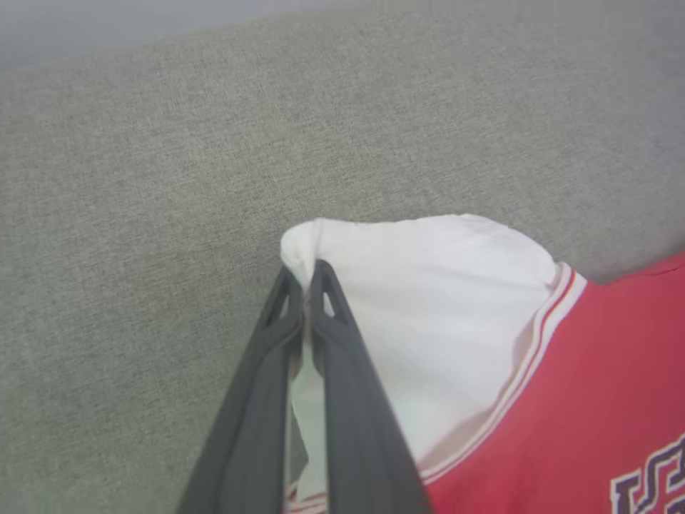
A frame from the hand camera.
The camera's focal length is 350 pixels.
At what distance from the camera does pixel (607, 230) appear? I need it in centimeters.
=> It's about 22.7 cm away.
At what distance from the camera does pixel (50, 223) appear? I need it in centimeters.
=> It's about 16.5 cm away.
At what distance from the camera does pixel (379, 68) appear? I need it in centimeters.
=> It's about 23.3 cm away.
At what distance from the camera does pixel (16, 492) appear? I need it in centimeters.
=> It's about 13.5 cm away.
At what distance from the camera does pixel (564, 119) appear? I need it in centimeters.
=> It's about 24.8 cm away.
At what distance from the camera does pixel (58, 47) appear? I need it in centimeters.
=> It's about 29.6 cm away.
